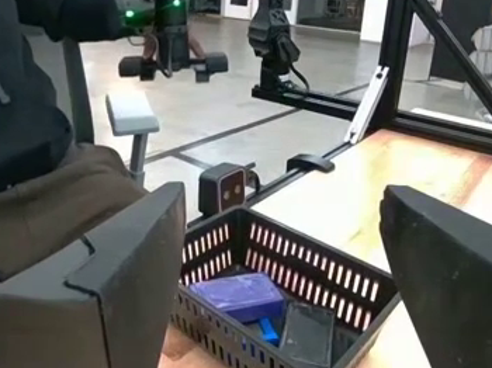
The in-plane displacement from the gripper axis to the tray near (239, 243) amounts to 8 millimeters left and 177 millimeters down.
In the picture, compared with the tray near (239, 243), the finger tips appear higher.
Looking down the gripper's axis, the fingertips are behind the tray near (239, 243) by 231 millimeters.
